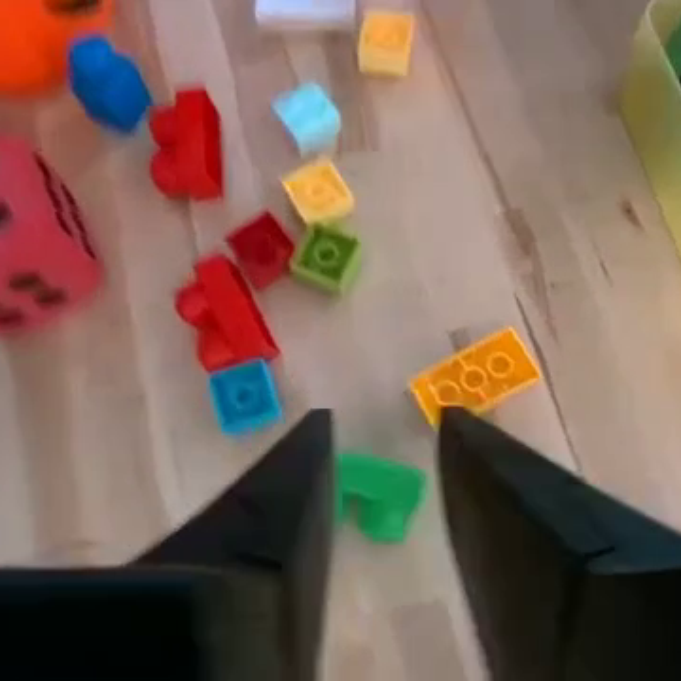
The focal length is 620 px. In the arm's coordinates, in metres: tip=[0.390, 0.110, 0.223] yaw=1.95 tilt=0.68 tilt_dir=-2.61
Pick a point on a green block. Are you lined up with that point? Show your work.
Green block: pixel (381, 494)
Spot straight below the gripper: (408, 503)
Error right in the image ~ -0.013 m
Error up in the image ~ 0.004 m
Image right, in the arm's axes = (cos(yaw), sin(yaw)) = (cos(1.95), sin(1.95)) = (-0.370, 0.929)
Image up, in the arm's axes = (-sin(yaw), cos(yaw)) = (-0.929, -0.370)
Move = error right * image right + error up * image up = -0.013 * (-0.370, 0.929) + 0.004 * (-0.929, -0.370) = (0.001, -0.014) m
New position = tip + move = (0.390, 0.110) + (0.001, -0.014) = (0.391, 0.096) m
Length of the move = sqrt(0.001**2 + (-0.014)**2) = 0.014 m
Lined up (within 0.02 m)? 0.014 < 0.02, so yes
